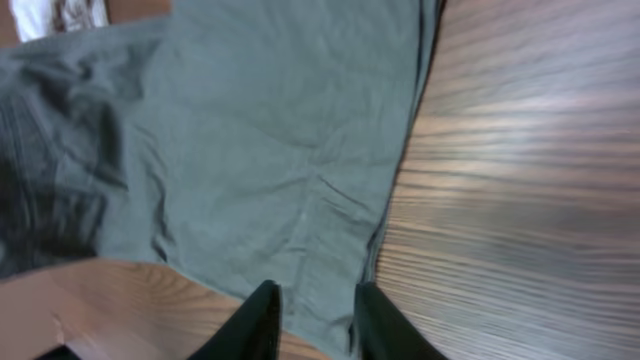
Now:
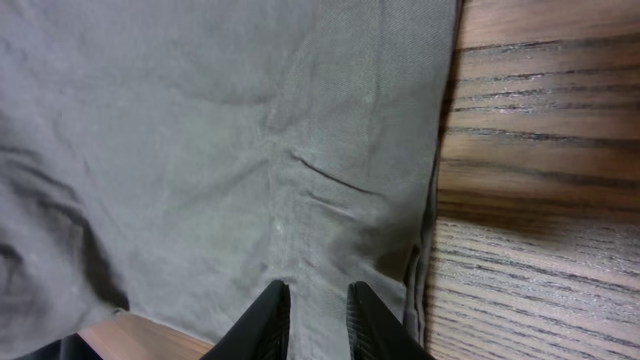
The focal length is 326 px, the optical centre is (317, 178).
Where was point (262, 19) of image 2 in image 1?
[294, 111]
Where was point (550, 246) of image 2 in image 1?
[416, 218]
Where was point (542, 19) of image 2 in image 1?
[405, 125]
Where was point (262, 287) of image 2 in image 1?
[275, 267]
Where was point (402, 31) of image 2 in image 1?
[357, 124]
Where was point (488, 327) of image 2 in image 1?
[396, 266]
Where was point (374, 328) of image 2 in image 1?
on the gripper
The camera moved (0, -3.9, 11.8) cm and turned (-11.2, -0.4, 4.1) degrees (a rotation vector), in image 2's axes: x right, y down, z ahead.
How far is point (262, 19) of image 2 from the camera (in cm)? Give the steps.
Same point in image 1: (294, 111)
Lens distortion: small
With the camera's turn undone = (294, 111) rotated by (11.2, 0.4, -4.1) degrees = (288, 43)
Shift in x = 288 - 262 = 26 px
Pixels from centre = 288 - 317 = -29 px
Depth = (focal length * move right - pixels from centre * move ahead) / shift = (326 * 0 - (-29) * 11.8) / 26 = (0 - (-342.2)) / 26 = 342.2 / 26 = 13.2 cm
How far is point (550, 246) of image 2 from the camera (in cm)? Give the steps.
Same point in image 1: (416, 218)
Lens distortion: small
With the camera's turn undone = (416, 218) rotated by (11.2, 0.4, -4.1) degrees = (419, 147)
Shift in x = 419 - 550 = -131 px
Pixels from centre = 419 - 317 = 102 px
Depth = (focal length * move right - pixels from centre * move ahead) / shift = (326 * 0 - 102 * 11.8) / (-131) = (0 - 1203.6) / (-131) = -1203.6 / (-131) = 9.2 cm
